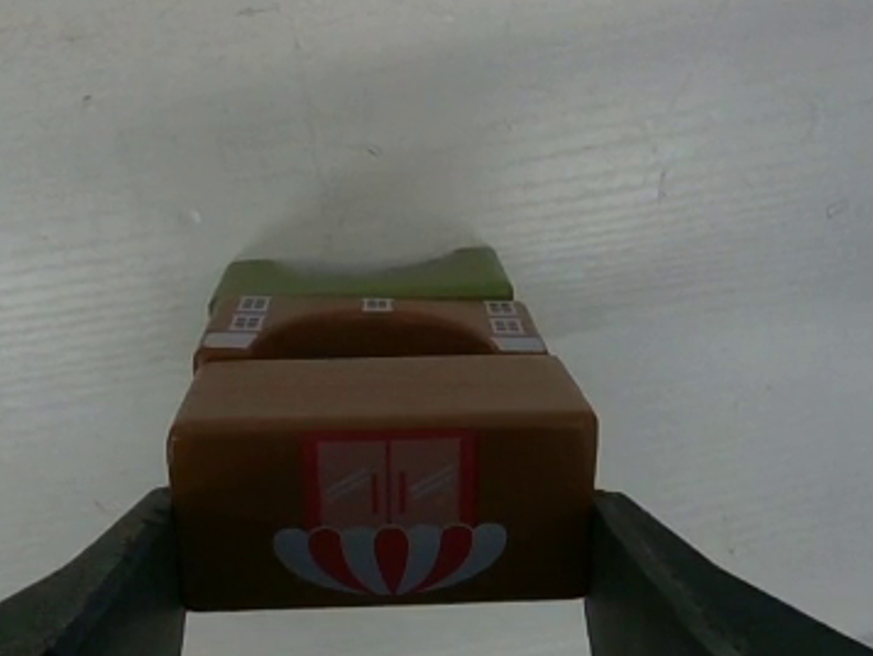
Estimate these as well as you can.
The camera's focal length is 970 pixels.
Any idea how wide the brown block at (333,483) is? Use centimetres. 3.7 centimetres
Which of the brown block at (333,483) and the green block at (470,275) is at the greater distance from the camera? The green block
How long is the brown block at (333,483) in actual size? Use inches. 2.3 inches
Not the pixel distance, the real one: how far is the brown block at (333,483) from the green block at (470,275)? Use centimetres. 8.4 centimetres
